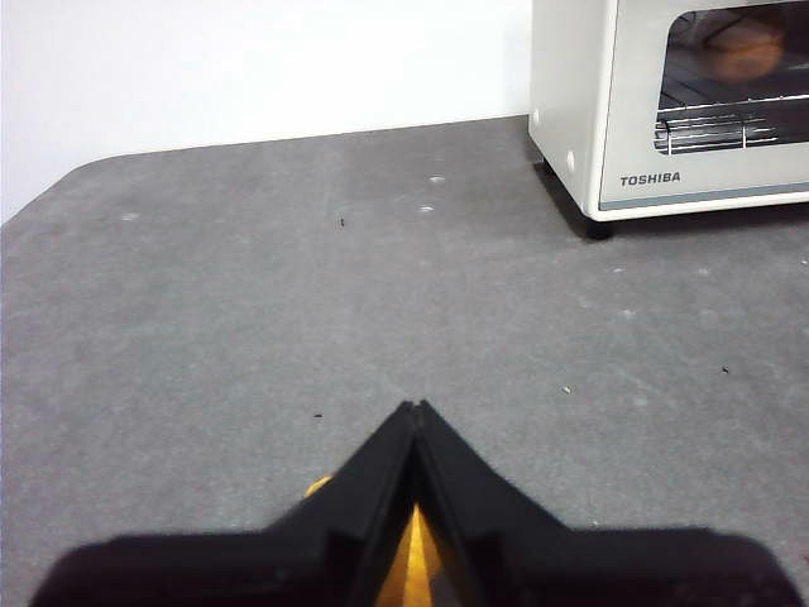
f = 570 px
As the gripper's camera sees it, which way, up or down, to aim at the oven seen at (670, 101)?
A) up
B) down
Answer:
A
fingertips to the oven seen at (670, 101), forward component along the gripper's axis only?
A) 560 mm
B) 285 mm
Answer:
B
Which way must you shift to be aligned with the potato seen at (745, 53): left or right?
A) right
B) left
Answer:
A
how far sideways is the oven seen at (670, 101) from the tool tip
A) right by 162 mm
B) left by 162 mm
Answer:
A
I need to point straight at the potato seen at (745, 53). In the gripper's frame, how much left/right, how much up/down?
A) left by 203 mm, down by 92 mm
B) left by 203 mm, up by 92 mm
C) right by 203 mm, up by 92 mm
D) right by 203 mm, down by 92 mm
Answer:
C
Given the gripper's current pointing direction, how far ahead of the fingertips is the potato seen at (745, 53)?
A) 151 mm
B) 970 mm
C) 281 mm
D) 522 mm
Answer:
C
